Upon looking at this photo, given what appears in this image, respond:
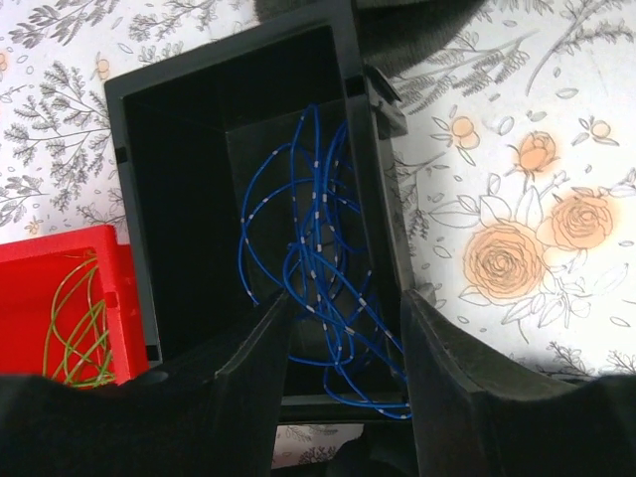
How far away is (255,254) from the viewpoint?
0.26 m

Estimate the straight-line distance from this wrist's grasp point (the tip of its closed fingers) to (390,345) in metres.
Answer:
0.03

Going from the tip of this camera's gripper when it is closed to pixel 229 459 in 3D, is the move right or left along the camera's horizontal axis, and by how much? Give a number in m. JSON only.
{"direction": "left", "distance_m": 0.025}

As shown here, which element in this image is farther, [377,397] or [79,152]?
[79,152]

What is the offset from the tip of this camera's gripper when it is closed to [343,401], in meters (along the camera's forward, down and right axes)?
(0.045, 0.054, 0.001)

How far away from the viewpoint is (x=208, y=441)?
0.06 m

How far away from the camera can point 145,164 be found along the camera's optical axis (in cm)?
20.3

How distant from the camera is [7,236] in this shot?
1.137 ft

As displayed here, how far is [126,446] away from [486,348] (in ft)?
0.24

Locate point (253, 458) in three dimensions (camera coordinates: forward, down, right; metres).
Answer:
(0.090, 0.046, -0.013)

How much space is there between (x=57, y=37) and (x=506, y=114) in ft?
1.02

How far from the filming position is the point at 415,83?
22.2 cm

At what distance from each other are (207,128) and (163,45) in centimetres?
7.9

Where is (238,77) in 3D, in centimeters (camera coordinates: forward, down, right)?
(19.2, -7.1, -3.4)

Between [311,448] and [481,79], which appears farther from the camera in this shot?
[311,448]

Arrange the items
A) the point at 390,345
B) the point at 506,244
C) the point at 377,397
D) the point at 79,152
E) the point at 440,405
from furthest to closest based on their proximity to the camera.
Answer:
the point at 79,152 > the point at 506,244 > the point at 377,397 > the point at 390,345 > the point at 440,405

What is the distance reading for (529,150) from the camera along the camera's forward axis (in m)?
0.20

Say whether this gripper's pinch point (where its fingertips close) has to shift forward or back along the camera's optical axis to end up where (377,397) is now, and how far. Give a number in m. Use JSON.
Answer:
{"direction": "forward", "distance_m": 0.039}

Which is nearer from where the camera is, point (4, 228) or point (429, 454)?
point (429, 454)

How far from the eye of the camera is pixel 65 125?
1.045 ft

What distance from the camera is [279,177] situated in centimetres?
25.3

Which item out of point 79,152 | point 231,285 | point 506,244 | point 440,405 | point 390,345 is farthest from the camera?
point 79,152

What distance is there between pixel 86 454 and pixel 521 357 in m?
0.21

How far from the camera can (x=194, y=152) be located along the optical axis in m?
0.24

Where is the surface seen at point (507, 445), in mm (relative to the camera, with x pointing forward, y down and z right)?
(50, 25, 23)

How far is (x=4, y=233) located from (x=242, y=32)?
0.29 meters

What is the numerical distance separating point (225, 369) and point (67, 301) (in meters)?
0.26
